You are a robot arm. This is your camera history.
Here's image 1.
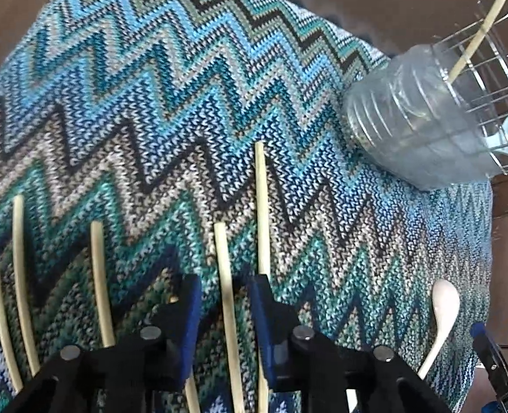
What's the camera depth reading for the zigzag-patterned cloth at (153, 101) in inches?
5.4

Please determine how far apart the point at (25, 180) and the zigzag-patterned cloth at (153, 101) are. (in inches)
3.3

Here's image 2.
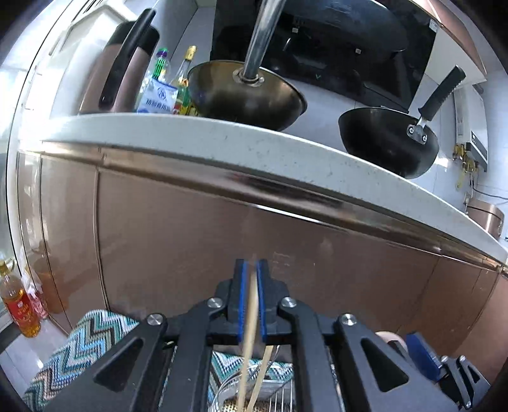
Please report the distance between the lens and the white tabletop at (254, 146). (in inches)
7.5

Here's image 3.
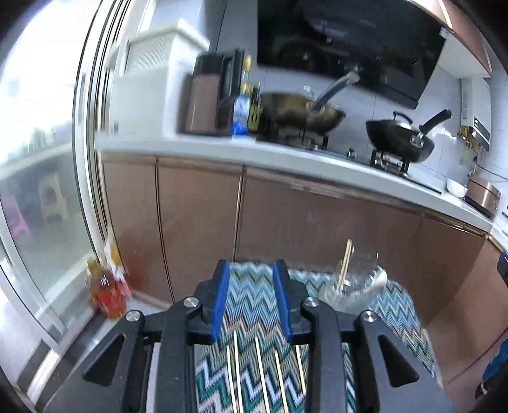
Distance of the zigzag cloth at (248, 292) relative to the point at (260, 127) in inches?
28.3

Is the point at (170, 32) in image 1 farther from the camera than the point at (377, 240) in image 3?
No.

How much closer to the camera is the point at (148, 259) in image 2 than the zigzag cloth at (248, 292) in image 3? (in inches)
9.0

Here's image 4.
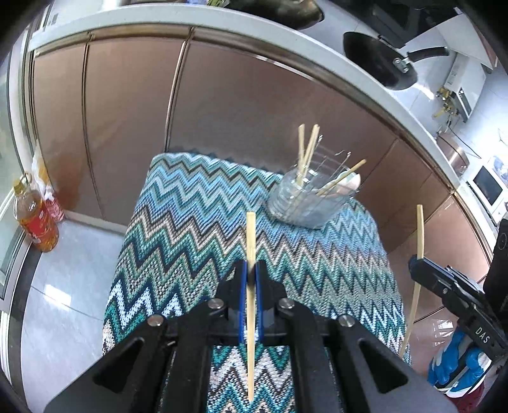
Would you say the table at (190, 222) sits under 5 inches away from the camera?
No.

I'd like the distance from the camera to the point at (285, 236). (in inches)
14.4

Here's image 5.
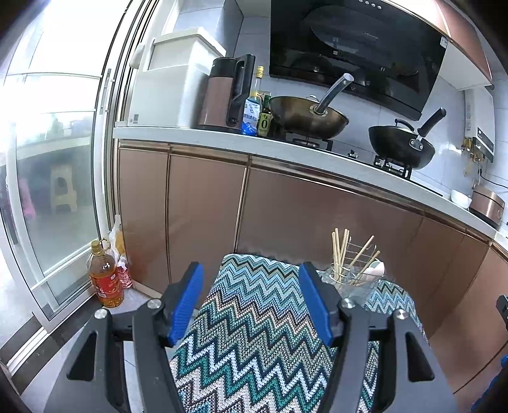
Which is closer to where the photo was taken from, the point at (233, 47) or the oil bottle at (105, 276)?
oil bottle at (105, 276)

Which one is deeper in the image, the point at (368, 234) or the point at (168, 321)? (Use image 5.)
point at (368, 234)

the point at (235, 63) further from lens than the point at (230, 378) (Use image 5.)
Yes.

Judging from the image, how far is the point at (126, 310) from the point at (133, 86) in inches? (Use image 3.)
38.8

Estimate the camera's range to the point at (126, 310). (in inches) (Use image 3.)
29.8

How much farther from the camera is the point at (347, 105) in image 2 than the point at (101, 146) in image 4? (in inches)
11.0

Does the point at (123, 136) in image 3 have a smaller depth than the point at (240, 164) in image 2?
No.

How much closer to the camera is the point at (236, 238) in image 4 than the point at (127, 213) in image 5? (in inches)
14.0

